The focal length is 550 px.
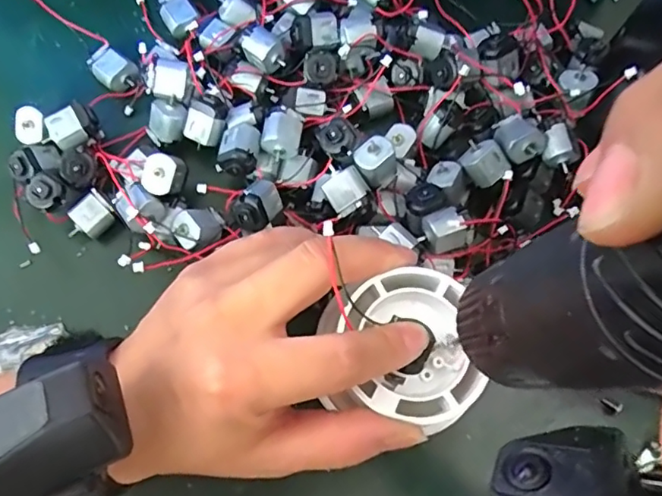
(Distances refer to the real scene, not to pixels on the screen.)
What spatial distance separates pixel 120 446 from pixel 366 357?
3.19 inches

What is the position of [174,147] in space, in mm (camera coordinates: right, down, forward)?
(-83, -54, 290)

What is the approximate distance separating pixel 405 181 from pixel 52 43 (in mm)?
215

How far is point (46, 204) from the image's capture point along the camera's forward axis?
262 mm

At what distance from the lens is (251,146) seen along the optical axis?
27.4cm

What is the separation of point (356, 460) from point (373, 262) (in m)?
0.068

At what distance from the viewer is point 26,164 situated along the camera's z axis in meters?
0.268

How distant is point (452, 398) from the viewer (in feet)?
0.627

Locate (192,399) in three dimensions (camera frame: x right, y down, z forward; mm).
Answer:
(-43, 47, 169)

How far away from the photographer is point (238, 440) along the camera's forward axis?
180 millimetres

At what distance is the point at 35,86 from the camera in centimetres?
31.7

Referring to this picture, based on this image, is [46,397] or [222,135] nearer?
[46,397]

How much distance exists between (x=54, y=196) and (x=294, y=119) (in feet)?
0.410

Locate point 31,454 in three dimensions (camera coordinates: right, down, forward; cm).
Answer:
(-8.6, 6.0, 15.4)

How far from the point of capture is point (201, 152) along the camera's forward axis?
0.293 meters

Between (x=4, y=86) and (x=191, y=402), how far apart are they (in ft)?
0.829

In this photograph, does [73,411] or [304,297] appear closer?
[73,411]

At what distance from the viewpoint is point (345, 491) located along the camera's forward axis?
258 mm

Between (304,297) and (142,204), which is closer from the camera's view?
(304,297)

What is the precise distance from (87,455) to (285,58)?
0.219 metres

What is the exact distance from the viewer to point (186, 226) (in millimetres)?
262

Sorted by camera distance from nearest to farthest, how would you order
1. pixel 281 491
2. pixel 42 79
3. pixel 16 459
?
1. pixel 16 459
2. pixel 281 491
3. pixel 42 79

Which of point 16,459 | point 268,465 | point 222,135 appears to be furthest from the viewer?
point 222,135
